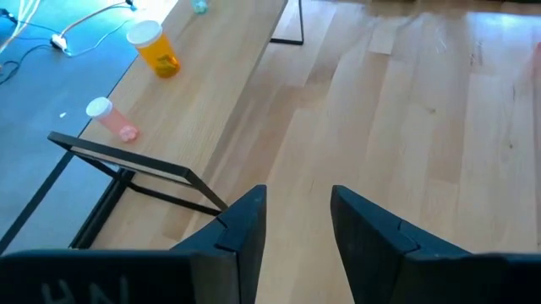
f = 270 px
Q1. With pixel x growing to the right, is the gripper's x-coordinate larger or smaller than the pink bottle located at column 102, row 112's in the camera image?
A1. larger

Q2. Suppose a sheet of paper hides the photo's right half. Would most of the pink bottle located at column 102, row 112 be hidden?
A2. no

